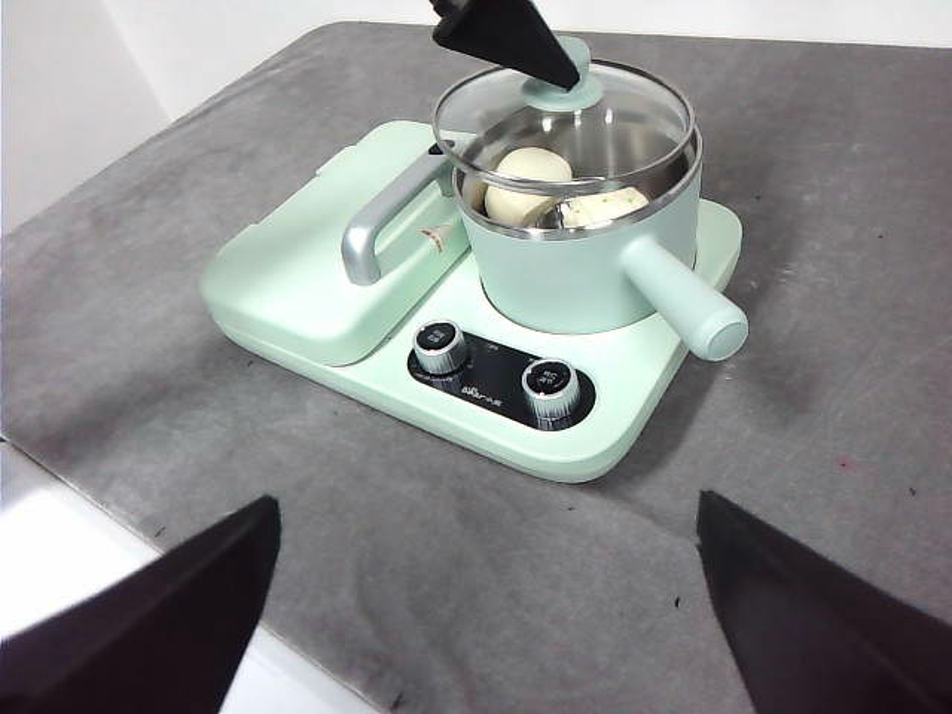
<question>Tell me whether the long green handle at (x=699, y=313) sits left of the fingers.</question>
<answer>Nope</answer>
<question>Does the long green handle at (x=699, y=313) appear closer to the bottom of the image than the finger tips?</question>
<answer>Nope</answer>
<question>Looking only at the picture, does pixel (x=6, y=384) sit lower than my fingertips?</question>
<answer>Nope</answer>
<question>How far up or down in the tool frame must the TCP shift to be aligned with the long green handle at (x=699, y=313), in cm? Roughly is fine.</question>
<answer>Down: 3 cm</answer>
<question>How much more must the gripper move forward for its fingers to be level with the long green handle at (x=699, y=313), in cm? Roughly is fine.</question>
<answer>23 cm</answer>
